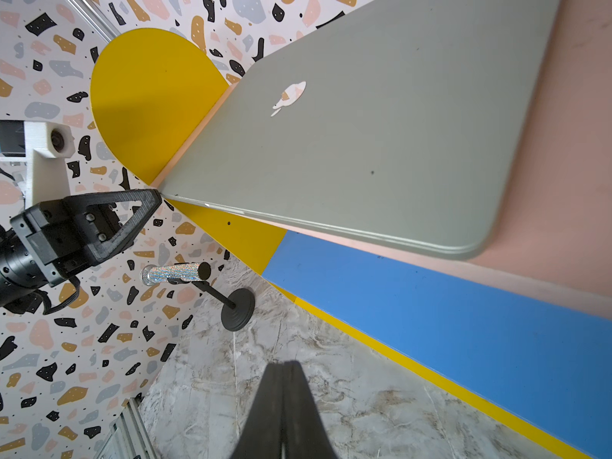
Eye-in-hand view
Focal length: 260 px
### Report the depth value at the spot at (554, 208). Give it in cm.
8.3

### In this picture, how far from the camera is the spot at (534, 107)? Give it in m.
0.101

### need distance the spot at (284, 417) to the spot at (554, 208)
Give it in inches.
3.8

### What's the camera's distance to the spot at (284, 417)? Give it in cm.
6.8

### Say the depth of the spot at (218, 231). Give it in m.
0.437

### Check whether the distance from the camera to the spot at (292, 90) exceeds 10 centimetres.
yes

